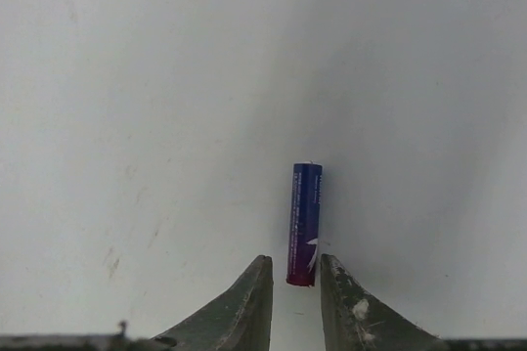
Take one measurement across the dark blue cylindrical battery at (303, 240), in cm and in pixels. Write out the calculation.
Real span ≈ 4.3 cm
Edges: (301, 286), (308, 163)
Span in the image = √((308 - 301)² + (286 - 163)²) = 123 px
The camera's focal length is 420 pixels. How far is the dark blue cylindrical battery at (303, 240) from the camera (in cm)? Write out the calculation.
Depth = focal length × real span / span in the image = 420 × 4.3 / 123 = 14.7 cm
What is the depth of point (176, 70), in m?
0.18
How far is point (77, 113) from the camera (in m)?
0.21
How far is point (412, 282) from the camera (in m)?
0.14
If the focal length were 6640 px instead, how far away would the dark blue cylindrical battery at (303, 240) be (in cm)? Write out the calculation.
Depth = focal length × real span / span in the image = 6640 × 4.3 / 123 = 232.1 cm
